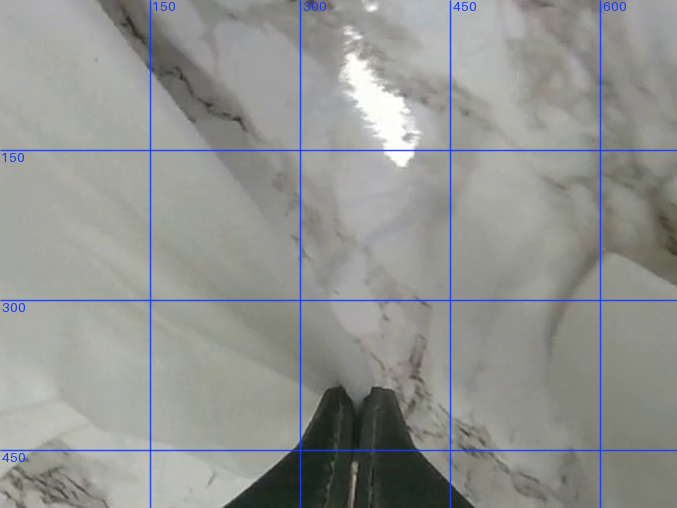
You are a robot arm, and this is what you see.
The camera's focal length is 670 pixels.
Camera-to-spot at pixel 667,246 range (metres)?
0.263 meters

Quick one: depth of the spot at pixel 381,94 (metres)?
0.226 meters

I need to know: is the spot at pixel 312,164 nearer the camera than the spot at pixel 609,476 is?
no

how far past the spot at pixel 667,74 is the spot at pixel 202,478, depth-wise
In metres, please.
0.048 meters

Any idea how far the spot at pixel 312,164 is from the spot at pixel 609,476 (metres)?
0.140 meters

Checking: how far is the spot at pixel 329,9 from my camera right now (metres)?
0.214 meters

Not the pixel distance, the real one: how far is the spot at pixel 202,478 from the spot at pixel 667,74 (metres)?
0.241 meters

